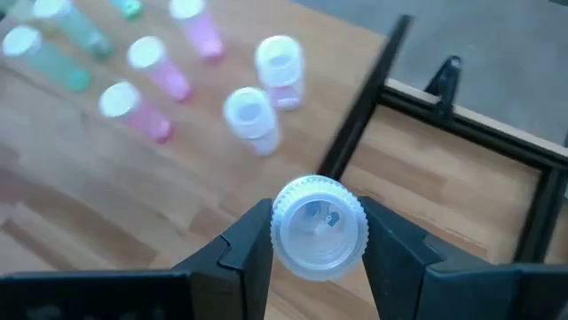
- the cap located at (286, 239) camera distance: 9 centimetres
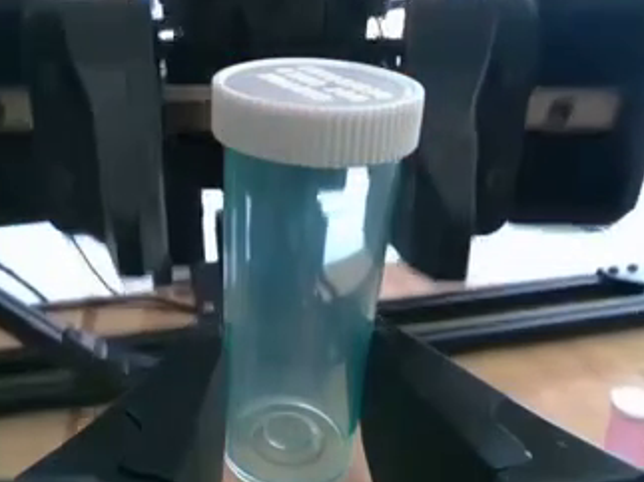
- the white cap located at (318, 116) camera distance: 7 centimetres
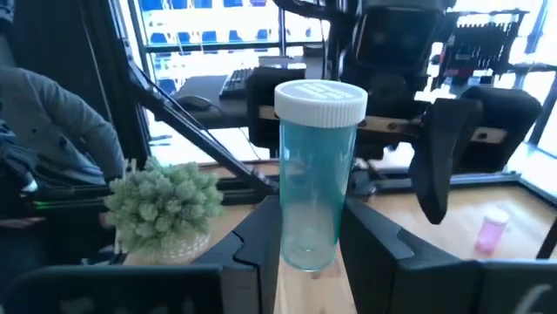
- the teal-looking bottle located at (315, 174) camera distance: 9 centimetres
